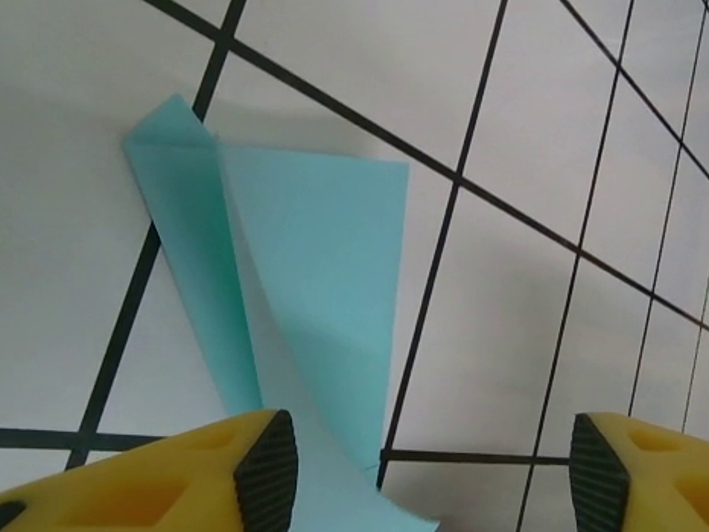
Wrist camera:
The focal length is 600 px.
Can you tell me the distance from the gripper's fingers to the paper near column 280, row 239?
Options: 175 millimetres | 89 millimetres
89 millimetres
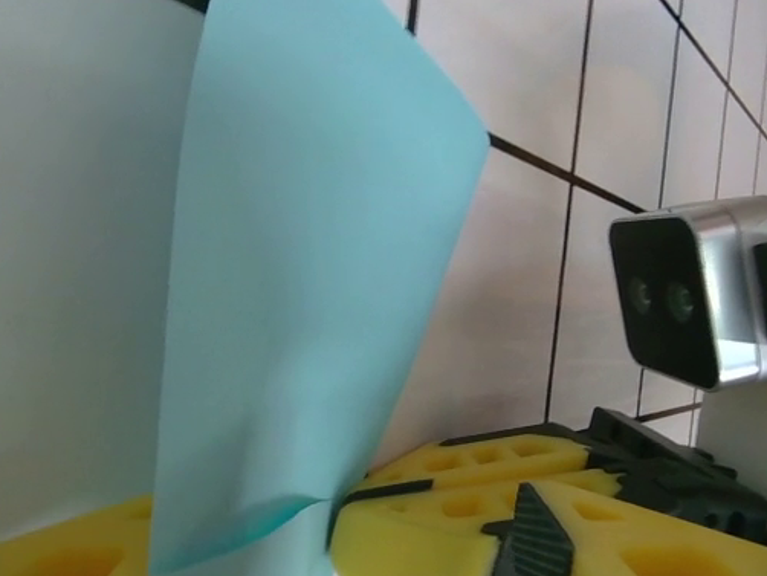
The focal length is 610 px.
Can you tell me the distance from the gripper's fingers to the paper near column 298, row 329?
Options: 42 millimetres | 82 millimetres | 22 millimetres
42 millimetres
